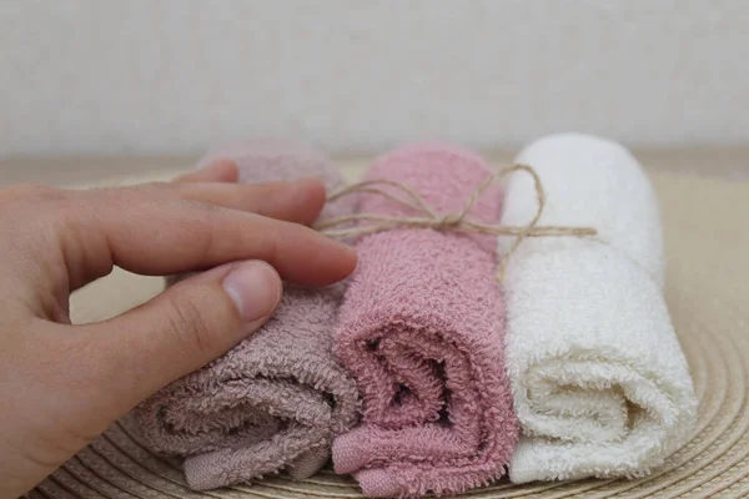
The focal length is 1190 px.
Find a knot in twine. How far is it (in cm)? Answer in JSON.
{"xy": [445, 220], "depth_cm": 38.3}
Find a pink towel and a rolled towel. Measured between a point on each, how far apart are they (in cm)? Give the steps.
Pink towel: at (262, 369), depth ~ 32.9 cm
Rolled towel: at (592, 321), depth ~ 32.9 cm
Difference across the image ~ 9.2 cm
Depth difference = 32.9 - 32.9 = 0.0 cm
Total distance = sqrt(difference across the image**2 + depth difference**2) = sqrt(9.2**2 + 0.0**2) = 9.2 cm
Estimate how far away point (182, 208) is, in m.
0.347
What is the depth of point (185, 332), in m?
0.316
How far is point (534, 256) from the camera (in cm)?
37.2
